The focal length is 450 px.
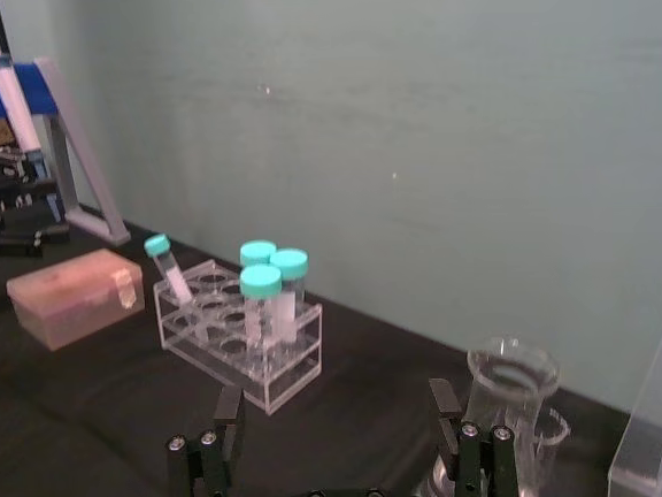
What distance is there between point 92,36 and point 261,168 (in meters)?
0.699

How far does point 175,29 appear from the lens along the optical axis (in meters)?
1.062

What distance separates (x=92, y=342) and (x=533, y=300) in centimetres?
69.2

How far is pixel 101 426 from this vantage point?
37.3 centimetres

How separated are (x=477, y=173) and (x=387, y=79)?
0.754 ft

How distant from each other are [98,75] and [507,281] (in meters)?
1.259

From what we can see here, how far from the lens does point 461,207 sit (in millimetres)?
815

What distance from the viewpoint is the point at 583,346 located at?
0.783m

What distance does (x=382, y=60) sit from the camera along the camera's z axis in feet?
2.621

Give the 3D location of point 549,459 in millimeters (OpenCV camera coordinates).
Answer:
(158, 153, 333)

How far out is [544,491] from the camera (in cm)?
33.5

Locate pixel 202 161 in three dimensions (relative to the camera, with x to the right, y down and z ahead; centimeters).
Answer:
(-33.8, -22.9, 117.7)

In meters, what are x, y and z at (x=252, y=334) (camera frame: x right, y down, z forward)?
(-0.068, 0.073, 0.387)

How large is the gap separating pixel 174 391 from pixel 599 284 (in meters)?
0.654

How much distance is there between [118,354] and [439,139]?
605mm

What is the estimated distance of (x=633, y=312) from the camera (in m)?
0.713

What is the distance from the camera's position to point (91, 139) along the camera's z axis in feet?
4.806

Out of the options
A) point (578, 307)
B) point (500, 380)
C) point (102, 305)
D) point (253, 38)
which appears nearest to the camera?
point (500, 380)

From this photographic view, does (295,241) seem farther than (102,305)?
Yes

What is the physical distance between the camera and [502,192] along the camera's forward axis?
76.1cm

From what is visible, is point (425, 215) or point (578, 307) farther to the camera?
point (425, 215)

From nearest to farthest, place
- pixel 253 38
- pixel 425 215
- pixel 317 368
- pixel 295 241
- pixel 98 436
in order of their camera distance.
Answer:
pixel 98 436 < pixel 317 368 < pixel 425 215 < pixel 253 38 < pixel 295 241

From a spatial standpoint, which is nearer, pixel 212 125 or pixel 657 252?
pixel 657 252
